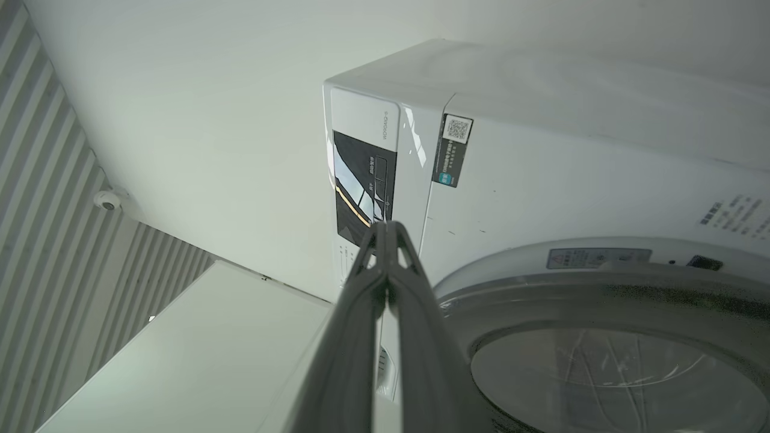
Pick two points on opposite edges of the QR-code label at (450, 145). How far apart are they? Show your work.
Real size ≈ 6.7 cm
Endpoints: (441, 183), (458, 116)
Apparent size = √((458 − 441)² + (183 − 116)²) = 69 px
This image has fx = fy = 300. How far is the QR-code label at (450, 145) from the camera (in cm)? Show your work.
Depth = focal length × real size / apparent size = 300 × 6.7 / 69 = 29.1 cm
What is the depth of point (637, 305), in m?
0.231
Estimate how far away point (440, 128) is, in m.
0.277
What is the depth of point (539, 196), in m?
0.267
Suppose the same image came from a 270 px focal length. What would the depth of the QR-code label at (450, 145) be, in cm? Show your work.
Depth = focal length × real size / apparent size = 270 × 6.7 / 69 = 26.2 cm
